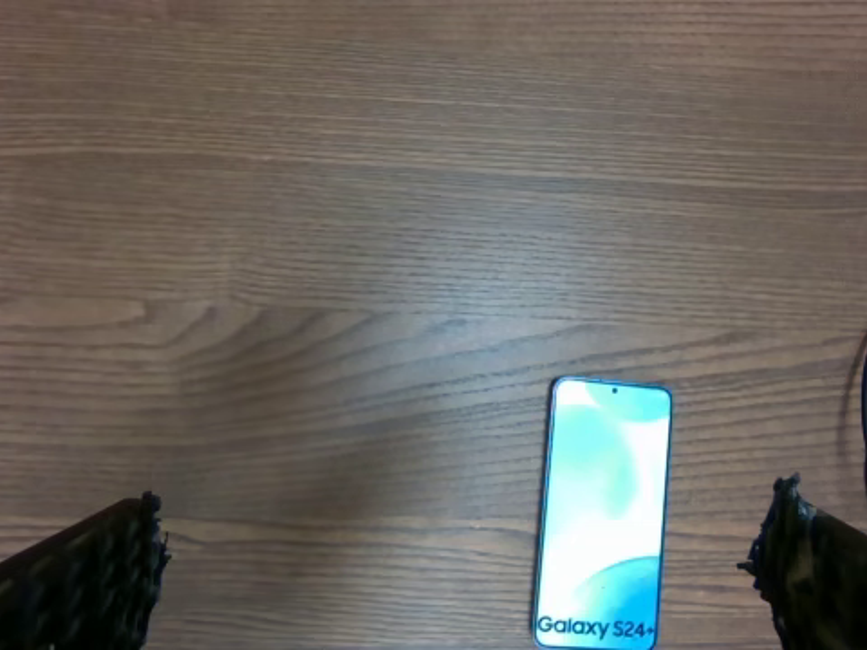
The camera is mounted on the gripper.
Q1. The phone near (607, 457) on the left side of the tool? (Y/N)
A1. N

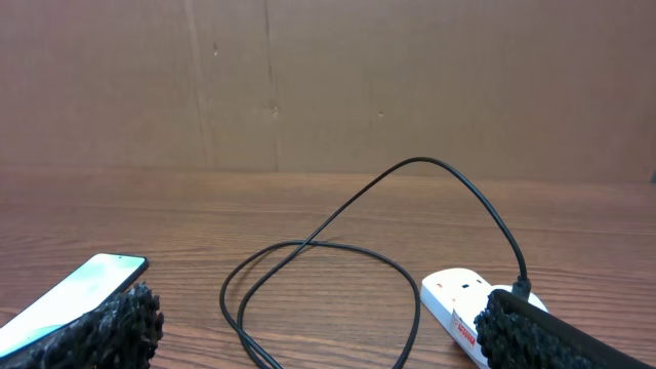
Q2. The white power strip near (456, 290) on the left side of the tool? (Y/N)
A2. N

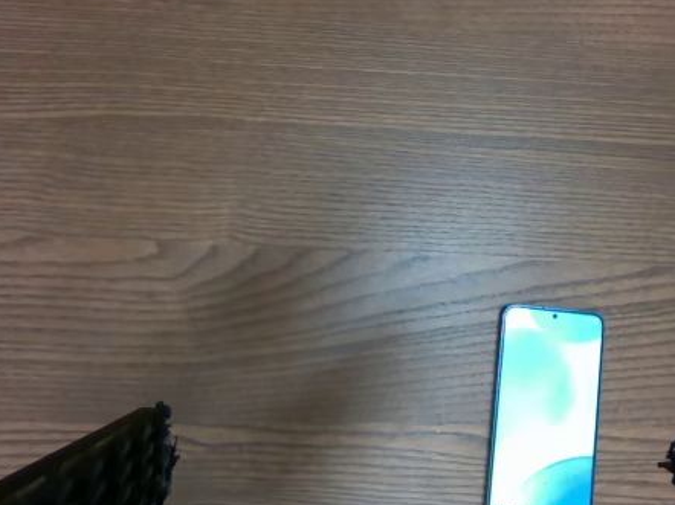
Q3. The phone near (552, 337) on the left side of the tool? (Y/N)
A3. N

